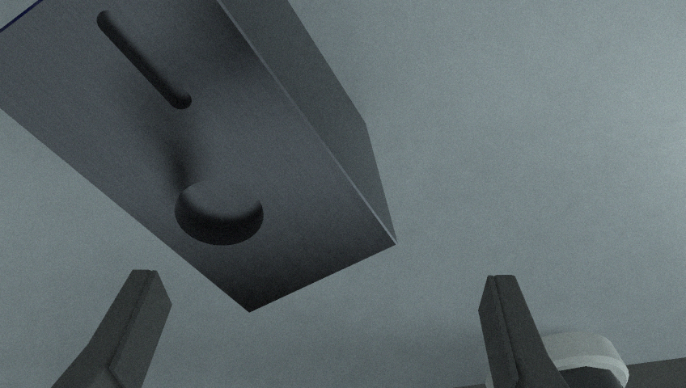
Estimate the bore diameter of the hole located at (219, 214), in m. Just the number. 0.023
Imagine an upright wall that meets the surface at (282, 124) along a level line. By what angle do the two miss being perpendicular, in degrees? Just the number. 0
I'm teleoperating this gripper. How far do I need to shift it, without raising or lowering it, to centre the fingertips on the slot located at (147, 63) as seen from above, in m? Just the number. 0.055
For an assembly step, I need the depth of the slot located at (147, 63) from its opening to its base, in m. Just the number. 0.003
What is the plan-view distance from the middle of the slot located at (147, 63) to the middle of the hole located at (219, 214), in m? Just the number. 0.042
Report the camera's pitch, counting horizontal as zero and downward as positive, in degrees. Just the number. 51
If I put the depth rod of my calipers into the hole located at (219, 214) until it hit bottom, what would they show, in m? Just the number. 0.006
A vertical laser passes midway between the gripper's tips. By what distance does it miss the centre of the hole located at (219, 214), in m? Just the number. 0.025
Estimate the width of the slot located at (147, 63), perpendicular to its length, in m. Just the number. 0.005
